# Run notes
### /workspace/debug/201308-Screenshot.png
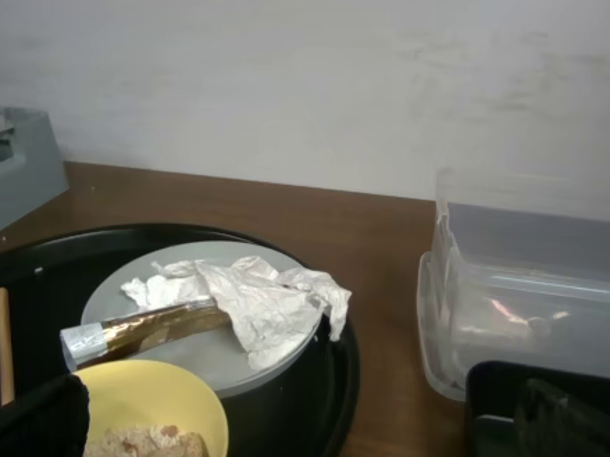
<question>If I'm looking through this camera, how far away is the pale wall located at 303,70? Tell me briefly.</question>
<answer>Estimated at 566 millimetres.</answer>
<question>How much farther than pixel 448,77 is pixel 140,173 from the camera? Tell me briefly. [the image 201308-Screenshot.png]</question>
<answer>Estimated 125 millimetres.</answer>
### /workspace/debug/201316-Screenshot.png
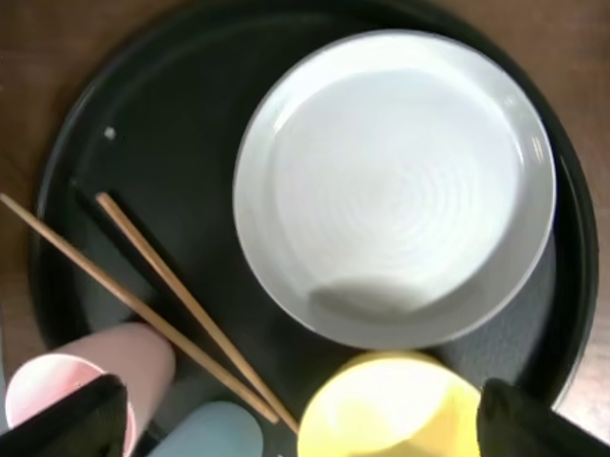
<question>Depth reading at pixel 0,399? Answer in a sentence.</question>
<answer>It's about 345 millimetres away.</answer>
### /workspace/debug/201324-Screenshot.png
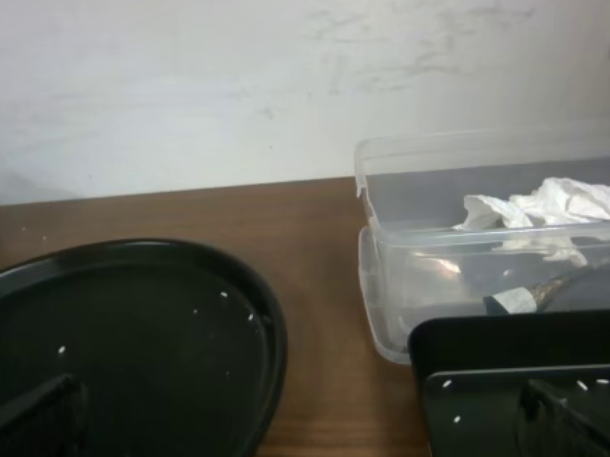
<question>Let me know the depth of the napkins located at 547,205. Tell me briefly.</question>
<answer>Looks like 405 millimetres.</answer>
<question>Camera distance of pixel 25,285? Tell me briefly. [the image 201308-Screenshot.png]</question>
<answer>404 millimetres.</answer>
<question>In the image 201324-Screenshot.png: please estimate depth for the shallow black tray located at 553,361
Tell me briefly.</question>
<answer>About 298 millimetres.</answer>
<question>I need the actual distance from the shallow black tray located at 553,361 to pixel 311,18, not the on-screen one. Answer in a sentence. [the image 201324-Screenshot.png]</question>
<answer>I'd say 436 millimetres.</answer>
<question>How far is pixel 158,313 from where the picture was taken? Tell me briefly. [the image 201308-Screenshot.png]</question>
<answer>Depth: 307 millimetres.</answer>
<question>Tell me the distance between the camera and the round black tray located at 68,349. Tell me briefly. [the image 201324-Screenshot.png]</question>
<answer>Maybe 363 millimetres.</answer>
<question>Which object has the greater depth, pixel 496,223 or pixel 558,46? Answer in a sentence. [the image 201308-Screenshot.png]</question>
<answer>Pixel 558,46 is further away.</answer>
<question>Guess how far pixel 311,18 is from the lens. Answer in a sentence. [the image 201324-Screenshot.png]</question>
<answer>I'd say 530 millimetres.</answer>
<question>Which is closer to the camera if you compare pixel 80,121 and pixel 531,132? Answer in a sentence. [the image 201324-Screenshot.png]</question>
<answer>Pixel 531,132 is closer.</answer>
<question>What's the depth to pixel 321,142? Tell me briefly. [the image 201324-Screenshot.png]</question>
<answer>Roughly 602 millimetres from the viewpoint.</answer>
